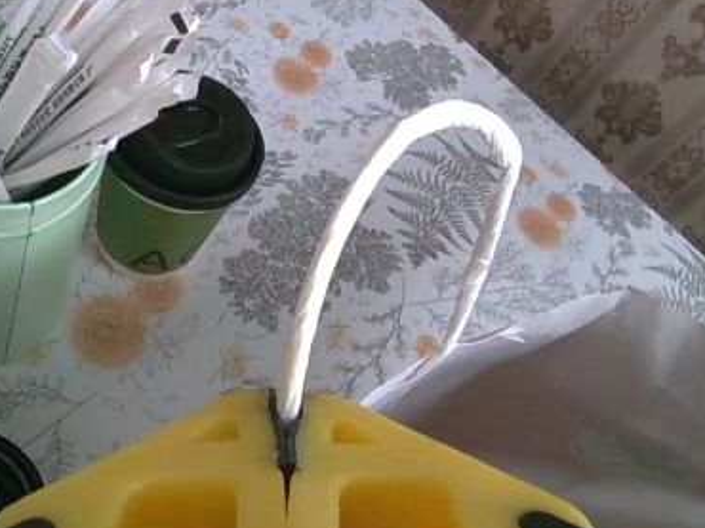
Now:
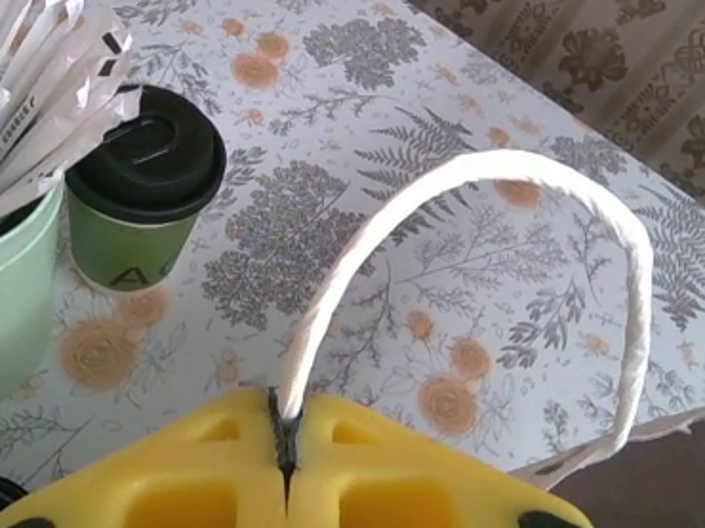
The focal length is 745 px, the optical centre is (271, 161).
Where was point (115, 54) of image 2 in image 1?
[181, 34]
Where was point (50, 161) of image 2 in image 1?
[100, 130]
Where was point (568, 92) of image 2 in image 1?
[600, 141]
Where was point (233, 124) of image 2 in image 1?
[267, 126]
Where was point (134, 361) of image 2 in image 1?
[143, 343]
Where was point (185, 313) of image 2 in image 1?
[199, 304]
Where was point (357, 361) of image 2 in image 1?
[362, 376]
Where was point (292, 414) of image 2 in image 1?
on the gripper
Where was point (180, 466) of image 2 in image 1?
on the gripper
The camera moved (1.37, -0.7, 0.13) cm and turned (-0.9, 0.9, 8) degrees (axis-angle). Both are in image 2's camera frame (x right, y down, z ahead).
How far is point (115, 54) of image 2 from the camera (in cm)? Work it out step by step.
In image 1: (181, 34)
Lens distortion: small
Corrected for the turn = (181, 34) rotated by (0.9, -0.9, -8) degrees = (151, 36)
Parallax in x = 151 − 115 = 36 px
Pixels from centre = 151 − 271 = -120 px
Depth = (focal length × move right − pixels from centre × move ahead) / parallax = (745 × 1.37 − (-120) × 0.13) / 36 = (1020.65 − (-15.6)) / 36 = 1036.25 / 36 = 28.8 cm
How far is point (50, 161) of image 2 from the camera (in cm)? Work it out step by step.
In image 1: (100, 130)
Lens distortion: small
Corrected for the turn = (100, 130) rotated by (0.9, -0.9, -8) degrees = (84, 143)
Parallax in x = 84 − 50 = 34 px
Pixels from centre = 84 − 271 = -187 px
Depth = (focal length × move right − pixels from centre × move ahead) / parallax = (745 × 1.37 − (-187) × 0.13) / 34 = (1020.65 − (-24.31)) / 34 = 1044.96 / 34 = 30.7 cm
